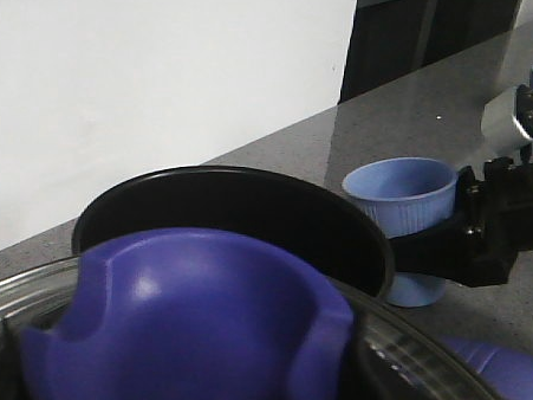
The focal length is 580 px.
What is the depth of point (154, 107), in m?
0.595
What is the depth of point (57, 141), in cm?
52.6
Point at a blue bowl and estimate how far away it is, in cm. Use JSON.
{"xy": [186, 368], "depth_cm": 10.9}
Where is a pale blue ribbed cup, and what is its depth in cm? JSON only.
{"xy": [411, 205], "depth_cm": 44.4}
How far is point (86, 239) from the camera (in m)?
0.330
